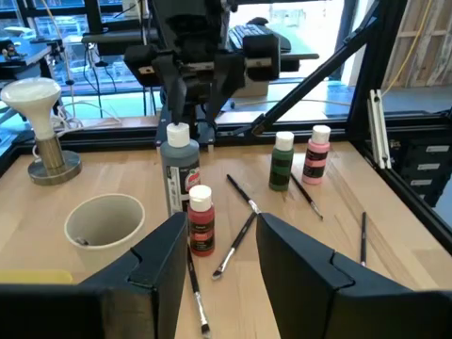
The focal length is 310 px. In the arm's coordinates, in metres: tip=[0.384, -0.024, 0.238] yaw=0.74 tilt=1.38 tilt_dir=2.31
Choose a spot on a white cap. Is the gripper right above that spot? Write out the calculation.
White cap: at (200, 192)
Going straight down, the gripper lands: below the image
Error right in the image ≈ -0.006 m
Error up in the image ≈ 0.215 m
Image right, in the arm's axes = (cos(yaw), sin(yaw)) = (cos(0.74), sin(0.74)) = (0.738, 0.674)
Image up, in the arm's axes = (-sin(yaw), cos(yaw)) = (-0.674, 0.738)
Move = error right * image right + error up * image up = -0.006 * (0.738, 0.674) + 0.215 * (-0.674, 0.738) = (-0.149, 0.155) m
Target = tip + move = (0.384, -0.024) + (-0.149, 0.155) = (0.235, 0.131) m
Length of the move = sqrt((-0.149)^2 + 0.155^2) = 0.215 m
Lined up (within 0.02 m)? 0.215 >= 0.02, so no
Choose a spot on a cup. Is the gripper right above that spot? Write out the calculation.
Cup: at (105, 221)
Going straight down, the gripper lands: below the image
Error right in the image ≈ -0.117 m
Error up in the image ≈ 0.194 m
Image right, in the arm's axes = (cos(yaw), sin(yaw)) = (cos(0.74), sin(0.74)) = (0.738, 0.674)
Image up, in the arm's axes = (-sin(yaw), cos(yaw)) = (-0.674, 0.738)
Move = error right * image right + error up * image up = -0.117 * (0.738, 0.674) + 0.194 * (-0.674, 0.738) = (-0.217, 0.064) m
Target = tip + move = (0.384, -0.024) + (-0.217, 0.064) = (0.167, 0.040) m
Length of the move = sqrt((-0.217)^2 + 0.064^2) = 0.226 m
Lined up (within 0.02 m)? 0.226 >= 0.02, so no
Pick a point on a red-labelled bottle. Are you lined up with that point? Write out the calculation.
Red-labelled bottle: at (201, 211)
Going straight down, the gripper lands: below the image
Error right in the image ≈ -0.004 m
Error up in the image ≈ 0.205 m
Image right, in the arm's axes = (cos(yaw), sin(yaw)) = (cos(0.74), sin(0.74)) = (0.738, 0.674)
Image up, in the arm's axes = (-sin(yaw), cos(yaw)) = (-0.674, 0.738)
Move = error right * image right + error up * image up = -0.004 * (0.738, 0.674) + 0.205 * (-0.674, 0.738) = (-0.141, 0.149) m
Target = tip + move = (0.384, -0.024) + (-0.141, 0.149) = (0.243, 0.125) m
Length of the move = sqrt((-0.141)^2 + 0.149^2) = 0.205 m
Lined up (within 0.02 m)? 0.205 >= 0.02, so no
